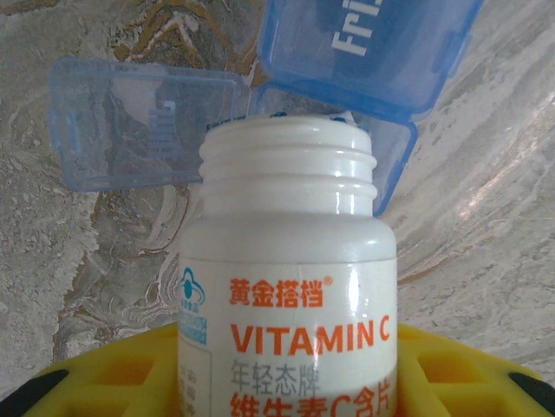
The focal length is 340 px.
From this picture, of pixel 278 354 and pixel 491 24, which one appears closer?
pixel 278 354

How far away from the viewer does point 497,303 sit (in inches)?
4.70

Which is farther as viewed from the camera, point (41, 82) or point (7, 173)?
point (7, 173)

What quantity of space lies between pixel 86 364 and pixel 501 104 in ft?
0.37

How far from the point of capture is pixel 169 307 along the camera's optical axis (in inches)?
6.47

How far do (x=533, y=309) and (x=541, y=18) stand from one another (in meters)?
0.09

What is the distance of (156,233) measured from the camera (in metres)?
0.14

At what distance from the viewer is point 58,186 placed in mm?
140

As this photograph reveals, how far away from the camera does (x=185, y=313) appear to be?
0.07m

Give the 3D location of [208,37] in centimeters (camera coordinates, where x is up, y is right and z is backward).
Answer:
(4.9, -2.1, -9.6)

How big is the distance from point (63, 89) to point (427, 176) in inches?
4.86

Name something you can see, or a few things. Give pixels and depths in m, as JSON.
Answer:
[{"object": "translucent blue pill box", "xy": [395, 152], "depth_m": 0.101}]

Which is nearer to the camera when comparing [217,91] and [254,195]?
[254,195]

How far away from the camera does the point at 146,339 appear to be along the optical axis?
7.7 centimetres

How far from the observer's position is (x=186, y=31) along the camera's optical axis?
0.317ft

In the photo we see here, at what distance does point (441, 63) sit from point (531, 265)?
0.236 ft

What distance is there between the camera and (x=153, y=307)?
0.17 meters

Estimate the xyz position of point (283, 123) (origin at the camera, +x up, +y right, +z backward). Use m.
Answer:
(0.015, 0.000, -0.061)
